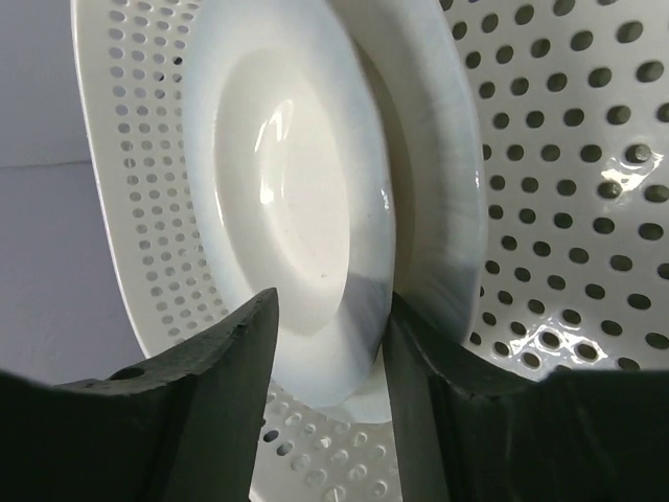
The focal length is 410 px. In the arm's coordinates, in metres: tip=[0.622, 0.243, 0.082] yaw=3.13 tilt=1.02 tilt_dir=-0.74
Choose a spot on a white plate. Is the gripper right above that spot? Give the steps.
White plate: pixel (289, 175)
Going straight down, the gripper lands at: (342, 295)
Gap right in the picture ≈ -0.076 m
Gap up in the picture ≈ 0.037 m
Picture right, in the arm's axes = (cos(yaw), sin(yaw)) = (cos(3.13), sin(3.13)) = (-1.000, 0.012)
Picture up, in the arm's axes = (-sin(yaw), cos(yaw)) = (-0.012, -1.000)
Move = gap right × picture right + gap up × picture up = -0.076 × (-1.000, 0.012) + 0.037 × (-0.012, -1.000) = (0.076, -0.038) m
Target = tip + move = (0.622, 0.243) + (0.076, -0.038) = (0.698, 0.205) m
Distance to move = √(0.076² + (-0.038)²) = 0.085 m
Lined up (within 0.02 m)? 0.085 ≥ 0.02, so no
